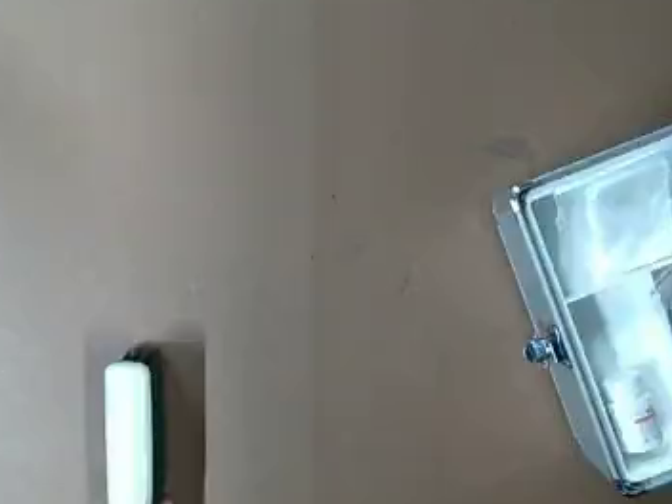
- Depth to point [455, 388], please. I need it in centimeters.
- 65.3 centimeters
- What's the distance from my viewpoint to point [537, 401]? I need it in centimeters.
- 64.8 centimeters
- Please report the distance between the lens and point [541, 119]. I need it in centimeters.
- 65.2 centimeters
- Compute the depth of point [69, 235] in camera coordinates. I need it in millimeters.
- 679 millimeters
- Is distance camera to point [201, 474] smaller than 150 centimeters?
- yep
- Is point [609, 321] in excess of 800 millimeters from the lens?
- nope
